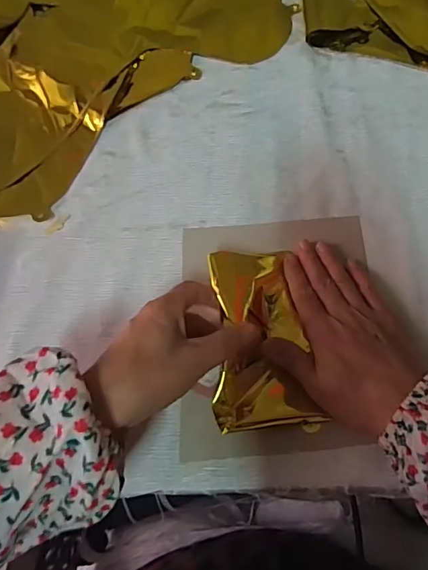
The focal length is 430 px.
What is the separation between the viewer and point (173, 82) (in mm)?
458

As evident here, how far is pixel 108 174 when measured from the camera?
43.5 cm

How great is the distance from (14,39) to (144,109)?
0.16 metres

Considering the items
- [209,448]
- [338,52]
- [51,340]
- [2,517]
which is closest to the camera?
[2,517]

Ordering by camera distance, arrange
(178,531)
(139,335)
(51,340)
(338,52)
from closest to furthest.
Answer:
1. (139,335)
2. (51,340)
3. (338,52)
4. (178,531)

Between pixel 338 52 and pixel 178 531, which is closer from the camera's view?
pixel 338 52

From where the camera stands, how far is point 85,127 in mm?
448

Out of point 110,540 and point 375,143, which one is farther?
point 110,540

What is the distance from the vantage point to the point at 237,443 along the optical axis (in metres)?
0.33

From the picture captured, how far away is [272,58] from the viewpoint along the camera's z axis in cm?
44.4

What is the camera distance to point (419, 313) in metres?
0.35

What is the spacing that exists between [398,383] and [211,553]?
0.26 metres

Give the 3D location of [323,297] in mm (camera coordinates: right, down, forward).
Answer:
(91, 9, 346)

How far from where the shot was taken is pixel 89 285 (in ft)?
1.30

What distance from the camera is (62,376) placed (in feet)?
0.83

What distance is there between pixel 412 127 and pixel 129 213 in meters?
0.29

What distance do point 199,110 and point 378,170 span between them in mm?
197

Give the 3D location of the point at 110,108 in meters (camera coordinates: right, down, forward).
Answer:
(-0.106, -0.188, 0.452)

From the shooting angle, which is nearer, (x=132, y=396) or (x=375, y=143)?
(x=132, y=396)

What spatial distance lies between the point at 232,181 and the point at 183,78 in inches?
5.57

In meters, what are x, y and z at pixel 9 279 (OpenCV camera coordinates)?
(-0.173, -0.009, 0.406)

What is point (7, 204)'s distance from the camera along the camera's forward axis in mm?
431

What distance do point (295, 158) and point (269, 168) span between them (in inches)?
1.13
